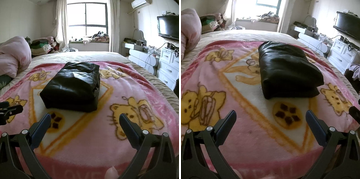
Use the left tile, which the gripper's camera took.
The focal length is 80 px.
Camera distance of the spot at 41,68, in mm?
Roughly 741 mm.
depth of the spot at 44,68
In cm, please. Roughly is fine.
72 cm.
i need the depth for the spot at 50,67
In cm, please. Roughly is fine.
76 cm.
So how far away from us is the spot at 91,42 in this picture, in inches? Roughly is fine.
Looks like 103 in.
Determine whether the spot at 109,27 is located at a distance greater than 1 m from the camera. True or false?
True
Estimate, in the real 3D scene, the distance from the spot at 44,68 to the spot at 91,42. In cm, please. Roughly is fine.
I'd say 242 cm.
